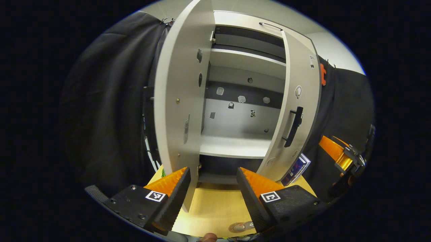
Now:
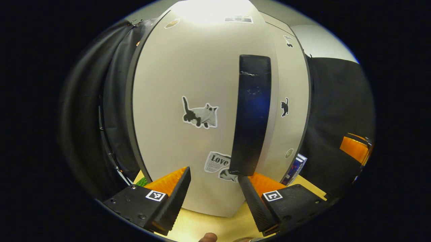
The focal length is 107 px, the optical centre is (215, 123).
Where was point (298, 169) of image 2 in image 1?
[301, 169]
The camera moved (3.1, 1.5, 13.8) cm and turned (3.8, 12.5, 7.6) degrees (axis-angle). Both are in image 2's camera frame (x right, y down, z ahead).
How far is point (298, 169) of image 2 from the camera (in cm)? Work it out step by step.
In image 1: (301, 169)
Lens distortion: too large to triangulate
Depth ≈ 36.3 cm
